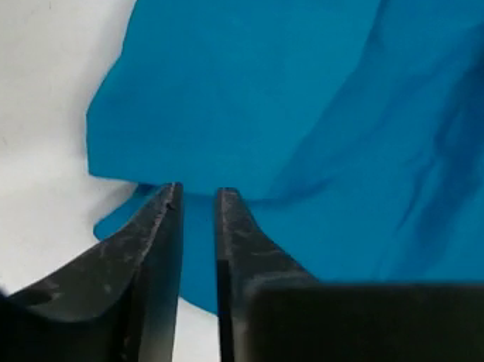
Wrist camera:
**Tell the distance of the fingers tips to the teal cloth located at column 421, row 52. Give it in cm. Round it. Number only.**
20

